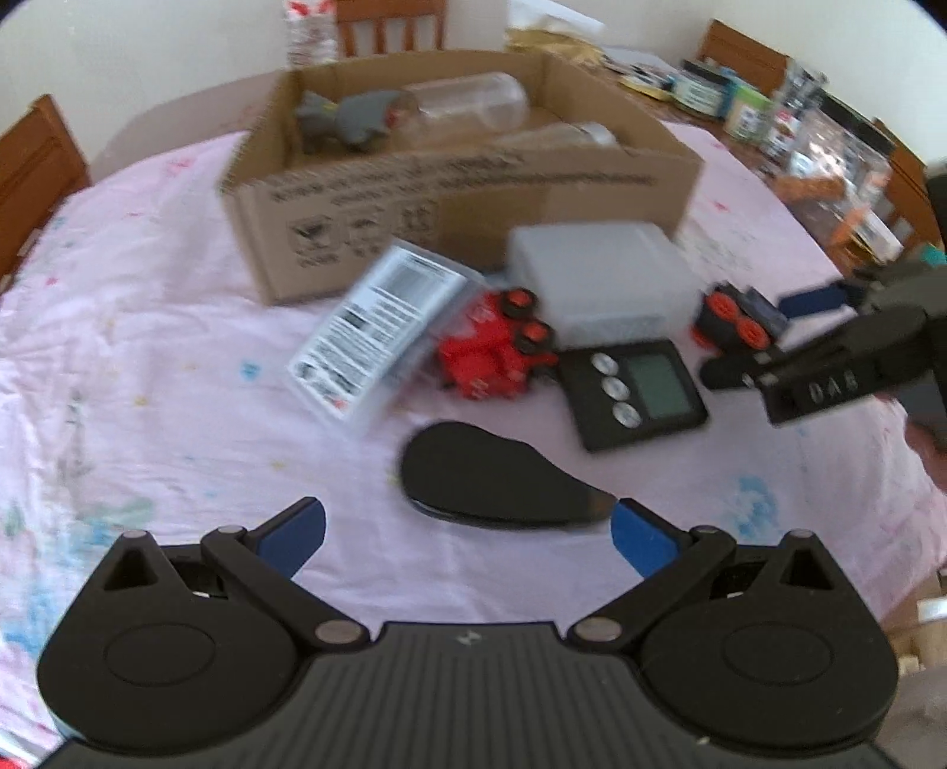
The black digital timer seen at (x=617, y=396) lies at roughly 19.1 centimetres from the camera.
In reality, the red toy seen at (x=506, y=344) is 4.5 centimetres wide.
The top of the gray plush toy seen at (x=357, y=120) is 5.0 centimetres above the table.
